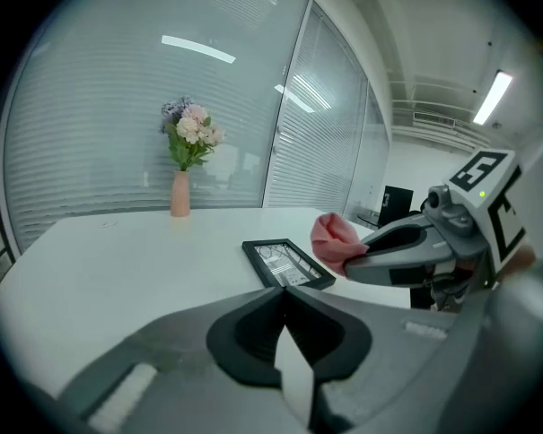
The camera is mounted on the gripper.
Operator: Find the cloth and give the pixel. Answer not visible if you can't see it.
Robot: column 332, row 240
